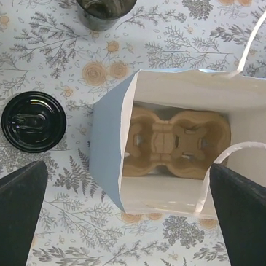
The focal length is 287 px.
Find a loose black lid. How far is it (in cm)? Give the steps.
Pixel: (34, 122)
Opposite edges: (1, 122), (65, 122)
Apparent size = 65 - 1 = 64 px
Real size: about 9.0 cm
Distance from the camera = focal length * real size / apparent size = 287 * 9.0 / 64 = 40.4 cm
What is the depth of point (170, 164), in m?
0.45
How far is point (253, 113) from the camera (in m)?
0.39
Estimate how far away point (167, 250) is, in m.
0.50
